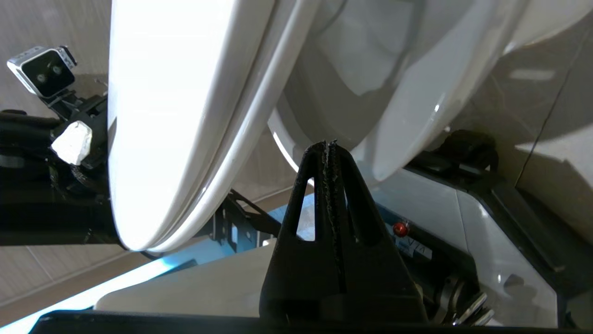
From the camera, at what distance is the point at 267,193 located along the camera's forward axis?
3.543ft

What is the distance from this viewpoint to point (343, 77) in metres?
0.431

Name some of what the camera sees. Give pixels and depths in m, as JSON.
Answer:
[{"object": "toilet bowl", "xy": [352, 93], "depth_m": 0.422}]

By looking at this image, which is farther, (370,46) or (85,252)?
(85,252)

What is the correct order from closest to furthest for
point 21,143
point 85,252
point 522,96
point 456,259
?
point 21,143 < point 456,259 < point 522,96 < point 85,252

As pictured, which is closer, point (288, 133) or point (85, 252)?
point (288, 133)

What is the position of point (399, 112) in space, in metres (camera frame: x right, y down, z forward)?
(0.088, -0.049, 0.262)

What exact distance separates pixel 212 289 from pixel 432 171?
0.351 meters

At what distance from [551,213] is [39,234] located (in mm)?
854

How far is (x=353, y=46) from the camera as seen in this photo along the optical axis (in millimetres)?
425

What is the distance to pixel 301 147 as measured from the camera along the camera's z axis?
402 mm

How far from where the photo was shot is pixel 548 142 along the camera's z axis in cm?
53.4

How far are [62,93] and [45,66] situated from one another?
3.2cm

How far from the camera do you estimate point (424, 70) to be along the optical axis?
23.5 centimetres

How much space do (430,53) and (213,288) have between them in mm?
338

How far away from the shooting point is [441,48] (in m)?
0.219

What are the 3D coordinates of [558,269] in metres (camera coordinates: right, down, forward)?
(0.330, 0.128, 0.375)

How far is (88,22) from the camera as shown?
0.572 meters
